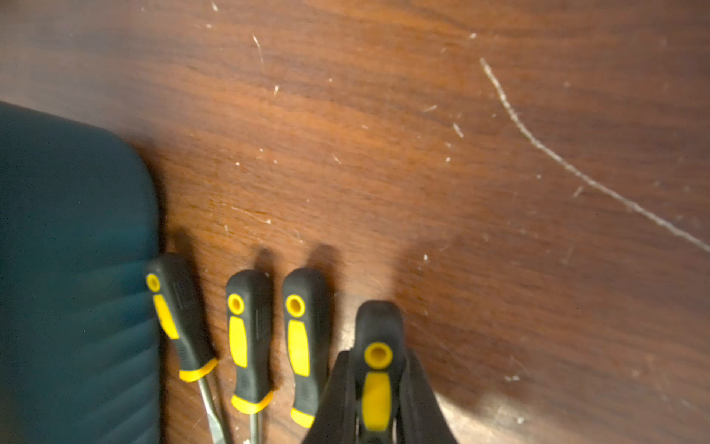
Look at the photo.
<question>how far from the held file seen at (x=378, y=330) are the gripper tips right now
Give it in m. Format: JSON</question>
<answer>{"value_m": 0.033}</answer>
